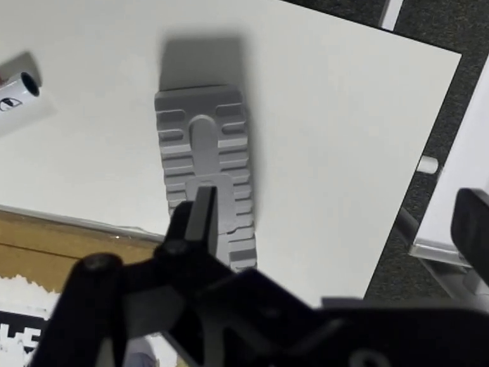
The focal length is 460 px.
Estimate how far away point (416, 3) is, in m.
0.96
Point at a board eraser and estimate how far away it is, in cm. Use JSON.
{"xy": [202, 128], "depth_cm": 27.1}
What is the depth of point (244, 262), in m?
0.29
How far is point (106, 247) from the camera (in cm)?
33.4
